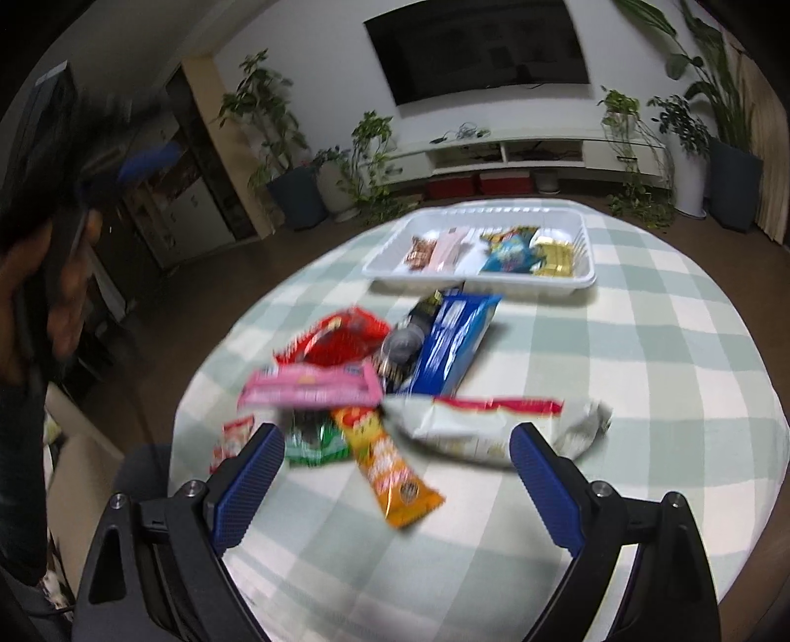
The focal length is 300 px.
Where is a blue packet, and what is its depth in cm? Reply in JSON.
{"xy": [454, 341], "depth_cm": 22.5}
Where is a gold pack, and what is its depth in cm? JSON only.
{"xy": [553, 255], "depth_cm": 29.7}
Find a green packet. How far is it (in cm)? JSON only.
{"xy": [316, 440], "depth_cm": 22.8}
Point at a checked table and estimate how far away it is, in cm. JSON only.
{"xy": [642, 376], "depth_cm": 18.0}
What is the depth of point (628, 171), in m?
1.09
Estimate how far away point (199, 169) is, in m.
2.32
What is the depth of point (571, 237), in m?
0.34
